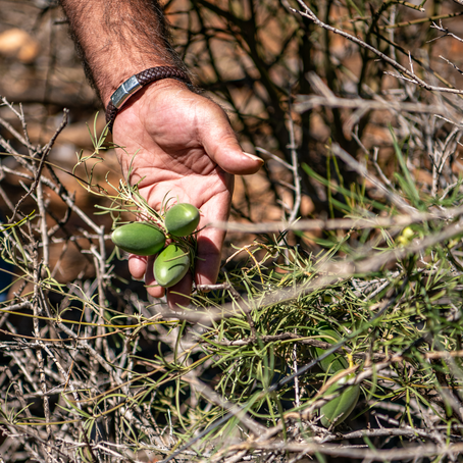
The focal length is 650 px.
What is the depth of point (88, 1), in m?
0.579
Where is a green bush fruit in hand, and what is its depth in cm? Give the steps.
Location: (139, 239)
Opposite edges: (111, 235), (164, 241)
Size in the image = √((164 − 111)² + (241 − 235)²) = 53 px
True size ≈ 3.6 cm
Depth = focal length × true size / size in the image = 650 × 3.6 / 53 = 44.2 cm
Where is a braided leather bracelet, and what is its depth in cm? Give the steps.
Location: (138, 86)
Opposite edges: (105, 109), (176, 67)
Size in the image = √((176 − 105)² + (109 − 67)²) = 82 px
True size ≈ 6.8 cm
Depth = focal length × true size / size in the image = 650 × 6.8 / 82 = 53.9 cm
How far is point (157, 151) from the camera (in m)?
0.536
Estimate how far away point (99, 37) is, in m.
0.570
